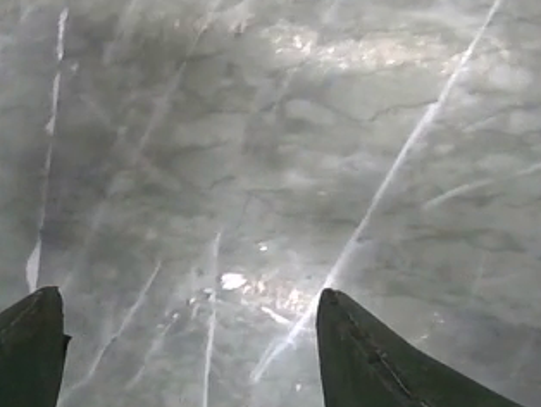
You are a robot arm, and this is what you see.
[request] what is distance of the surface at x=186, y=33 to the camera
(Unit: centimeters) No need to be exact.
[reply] 22
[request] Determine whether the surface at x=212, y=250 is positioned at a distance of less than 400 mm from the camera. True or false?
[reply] True
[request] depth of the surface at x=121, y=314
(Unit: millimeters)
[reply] 236
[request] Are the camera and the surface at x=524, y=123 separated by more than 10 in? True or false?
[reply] False
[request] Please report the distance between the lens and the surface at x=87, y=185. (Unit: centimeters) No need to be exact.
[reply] 24
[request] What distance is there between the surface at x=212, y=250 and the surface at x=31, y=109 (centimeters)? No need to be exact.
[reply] 9
